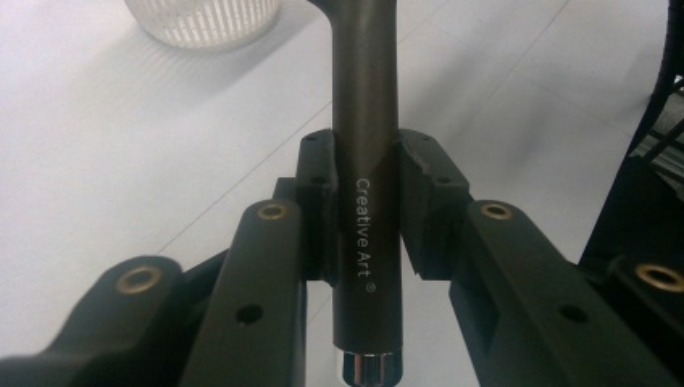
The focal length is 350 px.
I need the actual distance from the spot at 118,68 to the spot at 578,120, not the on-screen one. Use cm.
About 36.2 centimetres, straight-line.
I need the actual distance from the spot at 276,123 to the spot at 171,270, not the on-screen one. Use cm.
About 19.9 centimetres, straight-line.
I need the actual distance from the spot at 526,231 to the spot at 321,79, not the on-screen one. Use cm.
About 23.1 centimetres, straight-line.
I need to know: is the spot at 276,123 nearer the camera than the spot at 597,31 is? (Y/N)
Y
